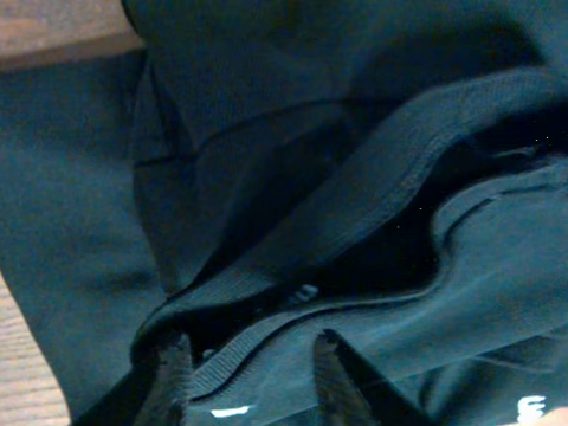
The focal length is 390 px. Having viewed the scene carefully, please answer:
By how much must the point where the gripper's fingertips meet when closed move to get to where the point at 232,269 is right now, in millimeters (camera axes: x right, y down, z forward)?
(-5, -19, 7)

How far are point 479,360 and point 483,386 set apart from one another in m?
0.02

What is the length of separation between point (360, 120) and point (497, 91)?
0.04m

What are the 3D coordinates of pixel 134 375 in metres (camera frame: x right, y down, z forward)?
(-0.027, 0.029, 0.066)

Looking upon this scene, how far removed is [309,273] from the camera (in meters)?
0.10

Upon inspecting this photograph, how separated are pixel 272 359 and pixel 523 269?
0.263 ft

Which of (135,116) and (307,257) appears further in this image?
(135,116)

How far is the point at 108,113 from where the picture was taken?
0.13 m

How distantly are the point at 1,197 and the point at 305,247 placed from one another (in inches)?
4.51

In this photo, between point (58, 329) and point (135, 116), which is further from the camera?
point (58, 329)

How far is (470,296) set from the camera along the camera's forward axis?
0.12m

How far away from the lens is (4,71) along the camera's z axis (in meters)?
0.12

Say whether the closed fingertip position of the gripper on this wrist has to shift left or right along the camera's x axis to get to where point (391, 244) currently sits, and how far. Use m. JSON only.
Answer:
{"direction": "right", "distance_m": 0.037}

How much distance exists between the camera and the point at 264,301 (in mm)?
104

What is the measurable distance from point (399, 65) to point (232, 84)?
0.06 metres

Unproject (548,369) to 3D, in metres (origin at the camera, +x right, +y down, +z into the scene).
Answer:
(0.100, 0.060, 0.154)

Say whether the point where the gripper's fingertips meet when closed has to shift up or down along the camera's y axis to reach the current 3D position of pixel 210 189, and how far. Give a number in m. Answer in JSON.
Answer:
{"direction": "up", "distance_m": 0.042}

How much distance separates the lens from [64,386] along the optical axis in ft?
0.52

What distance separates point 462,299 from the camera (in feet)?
0.40

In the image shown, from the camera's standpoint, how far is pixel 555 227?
116 millimetres

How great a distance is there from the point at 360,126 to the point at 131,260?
9.6 centimetres

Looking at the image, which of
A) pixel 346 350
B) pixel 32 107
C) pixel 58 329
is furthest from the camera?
pixel 58 329

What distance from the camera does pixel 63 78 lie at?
0.13 meters

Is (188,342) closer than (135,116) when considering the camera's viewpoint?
Yes

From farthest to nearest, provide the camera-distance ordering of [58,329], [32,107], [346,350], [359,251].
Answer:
[58,329] → [32,107] → [359,251] → [346,350]

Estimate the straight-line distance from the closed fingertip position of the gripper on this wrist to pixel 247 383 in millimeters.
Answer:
23

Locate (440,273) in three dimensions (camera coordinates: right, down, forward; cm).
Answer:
(4.2, 1.6, 10.6)
